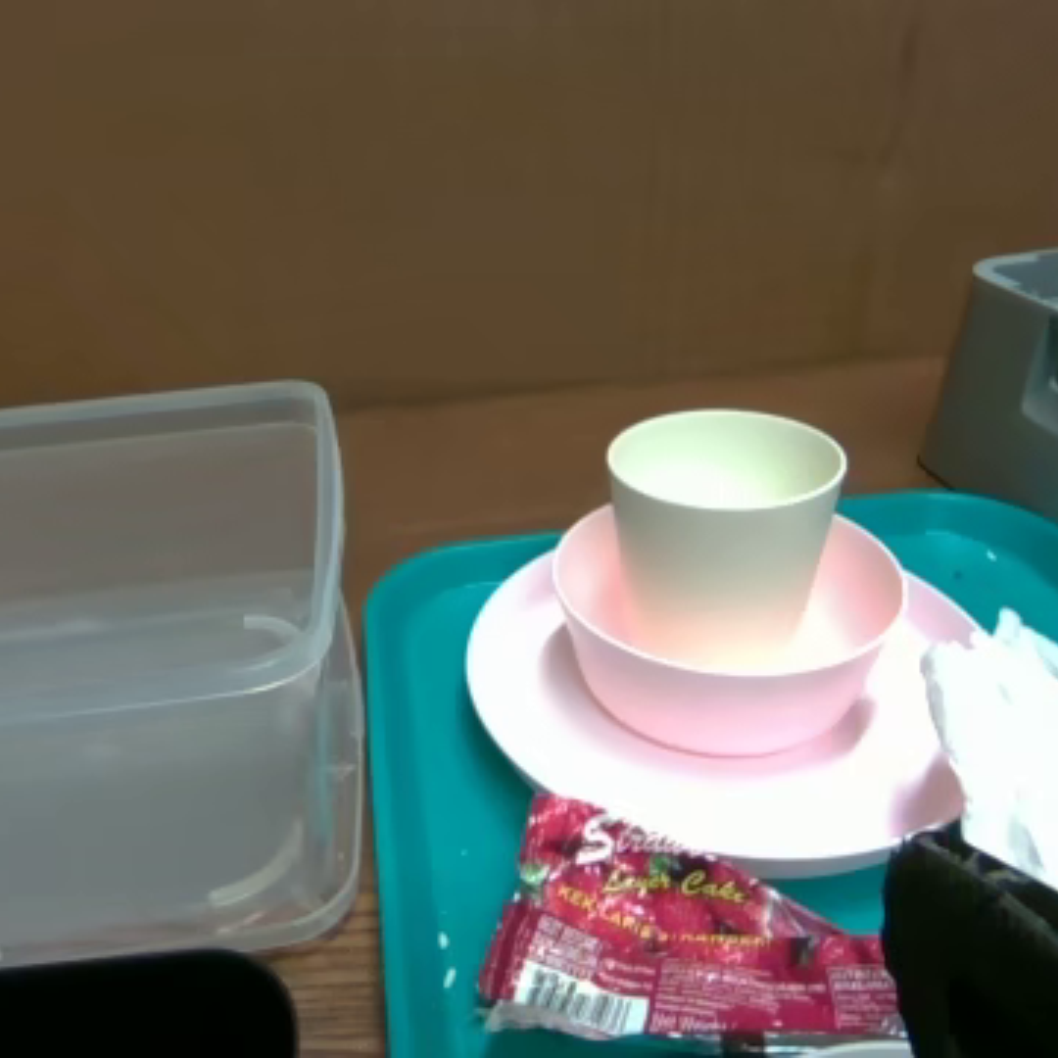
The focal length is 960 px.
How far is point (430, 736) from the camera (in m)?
0.349
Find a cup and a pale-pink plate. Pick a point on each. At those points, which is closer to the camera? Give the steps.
Cup: pixel (721, 474), depth ~ 34.3 cm
Pale-pink plate: pixel (806, 809), depth ~ 29.6 cm
Depths: 29.6 < 34.3
Closer: pale-pink plate
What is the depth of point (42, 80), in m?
0.504
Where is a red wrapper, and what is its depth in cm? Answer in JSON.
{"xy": [650, 944], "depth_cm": 25.6}
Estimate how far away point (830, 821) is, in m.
0.291
